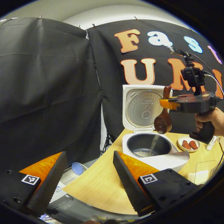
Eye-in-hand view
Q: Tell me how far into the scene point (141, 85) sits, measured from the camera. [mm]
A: 416mm
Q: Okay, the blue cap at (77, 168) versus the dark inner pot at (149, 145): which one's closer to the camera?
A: the dark inner pot
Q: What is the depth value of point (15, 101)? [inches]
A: 12.6in
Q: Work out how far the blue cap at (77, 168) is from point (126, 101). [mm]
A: 1075mm
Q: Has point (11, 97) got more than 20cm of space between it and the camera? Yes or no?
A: yes
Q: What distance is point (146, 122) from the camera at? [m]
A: 0.507m
